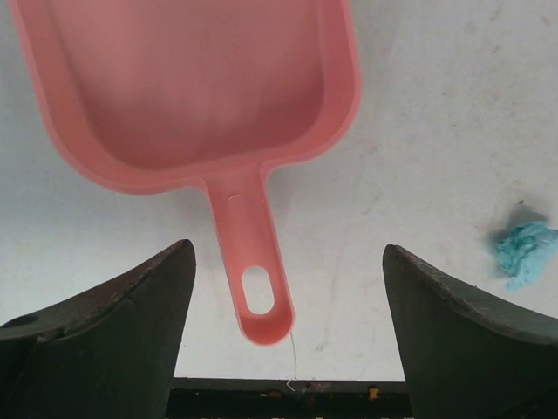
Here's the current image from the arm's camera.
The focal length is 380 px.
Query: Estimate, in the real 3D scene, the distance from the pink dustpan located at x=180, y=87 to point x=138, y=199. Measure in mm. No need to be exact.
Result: 60mm
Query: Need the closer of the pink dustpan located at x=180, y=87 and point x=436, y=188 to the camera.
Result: The pink dustpan located at x=180, y=87
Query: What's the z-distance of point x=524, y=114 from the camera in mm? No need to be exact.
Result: 230mm
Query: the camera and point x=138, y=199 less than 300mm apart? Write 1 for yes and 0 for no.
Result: 1
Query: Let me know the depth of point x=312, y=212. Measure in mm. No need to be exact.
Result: 213mm
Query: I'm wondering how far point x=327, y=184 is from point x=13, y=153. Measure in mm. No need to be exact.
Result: 156mm
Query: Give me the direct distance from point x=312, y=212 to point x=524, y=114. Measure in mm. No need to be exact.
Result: 150mm
